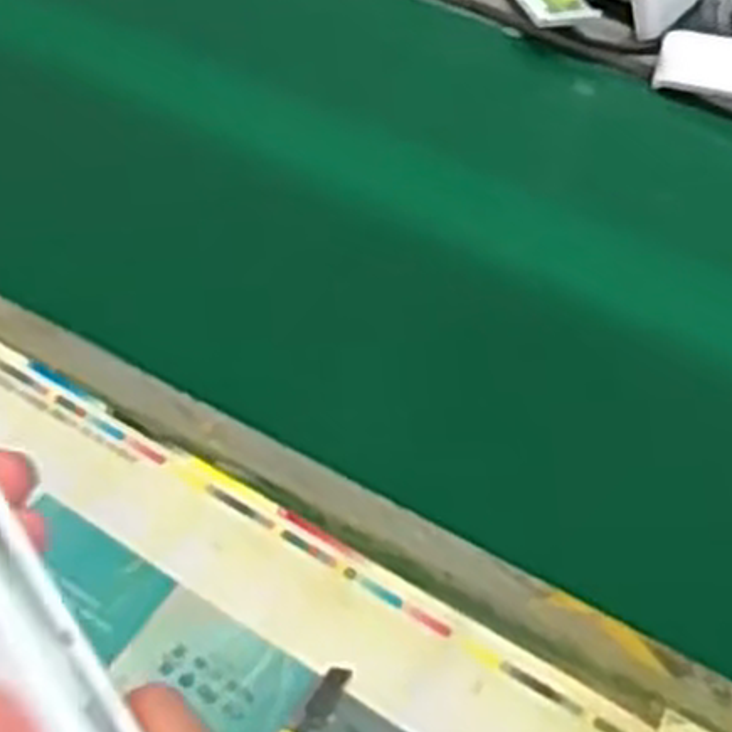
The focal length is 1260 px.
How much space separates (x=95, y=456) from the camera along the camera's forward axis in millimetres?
498

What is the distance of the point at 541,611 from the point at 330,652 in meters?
0.083

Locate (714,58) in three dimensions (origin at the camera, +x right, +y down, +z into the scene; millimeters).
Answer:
(213, -191, 792)

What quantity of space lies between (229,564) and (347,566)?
0.044m

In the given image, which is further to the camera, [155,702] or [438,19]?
[438,19]

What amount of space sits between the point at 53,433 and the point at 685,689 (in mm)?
252

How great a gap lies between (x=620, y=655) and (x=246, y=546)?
0.139m

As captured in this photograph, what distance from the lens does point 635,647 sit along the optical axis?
493mm

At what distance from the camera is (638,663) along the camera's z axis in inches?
19.15

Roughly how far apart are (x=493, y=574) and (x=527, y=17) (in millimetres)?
444

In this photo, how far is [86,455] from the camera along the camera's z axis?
498mm

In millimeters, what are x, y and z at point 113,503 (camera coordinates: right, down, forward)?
(-97, 53, 486)

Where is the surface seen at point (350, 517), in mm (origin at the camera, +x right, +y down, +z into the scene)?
(-7, 57, 504)

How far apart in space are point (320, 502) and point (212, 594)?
61 mm

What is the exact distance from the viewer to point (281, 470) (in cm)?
51.5

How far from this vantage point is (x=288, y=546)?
48.9 centimetres

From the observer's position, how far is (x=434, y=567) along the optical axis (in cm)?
49.5

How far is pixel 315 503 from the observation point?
0.505 m

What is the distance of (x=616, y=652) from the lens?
48.8 centimetres
